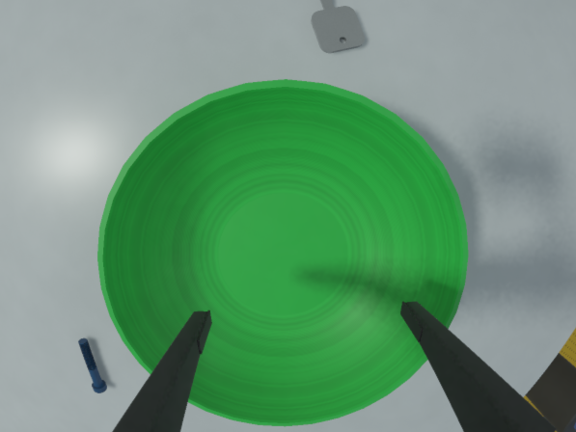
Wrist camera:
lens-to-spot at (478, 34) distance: 5.9 inches
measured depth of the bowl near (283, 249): 6.7 inches
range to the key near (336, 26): 5.8 inches
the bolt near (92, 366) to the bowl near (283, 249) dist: 6.8 inches
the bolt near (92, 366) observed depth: 7.2 inches
